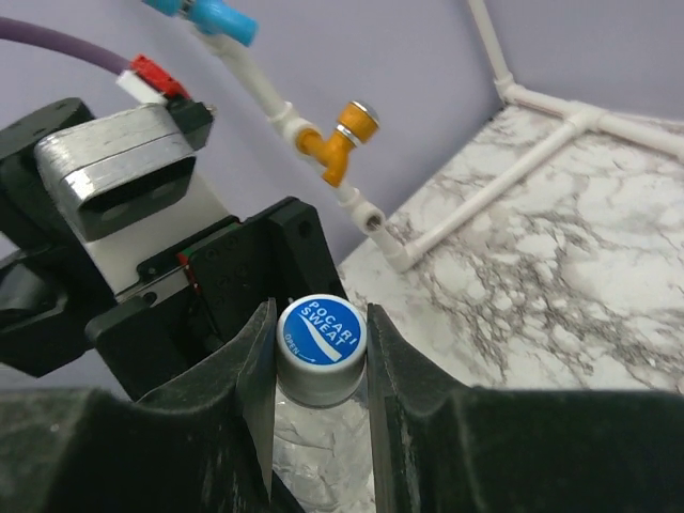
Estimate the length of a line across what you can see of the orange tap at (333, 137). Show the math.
Physical size ≈ 6.8 cm
Opposite edges: (318, 160), (359, 101)
Apparent size = sqrt((359 - 318)^2 + (160 - 101)^2) = 72 px
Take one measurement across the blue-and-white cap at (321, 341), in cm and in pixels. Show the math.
Physical size ≈ 3.5 cm
Opposite edges: (321, 294), (321, 406)
Apparent size = 406 - 294 = 112 px
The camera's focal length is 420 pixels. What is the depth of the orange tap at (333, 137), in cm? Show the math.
Distance = focal length * physical size / apparent size = 420 * 6.8 / 72 = 39.7 cm
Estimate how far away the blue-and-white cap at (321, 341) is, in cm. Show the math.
Distance = focal length * physical size / apparent size = 420 * 3.5 / 112 = 13.1 cm
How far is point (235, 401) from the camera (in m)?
0.072
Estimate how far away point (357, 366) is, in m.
0.126
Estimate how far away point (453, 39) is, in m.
0.715
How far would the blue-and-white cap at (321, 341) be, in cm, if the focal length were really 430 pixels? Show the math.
Distance = focal length * physical size / apparent size = 430 * 3.5 / 112 = 13.4 cm
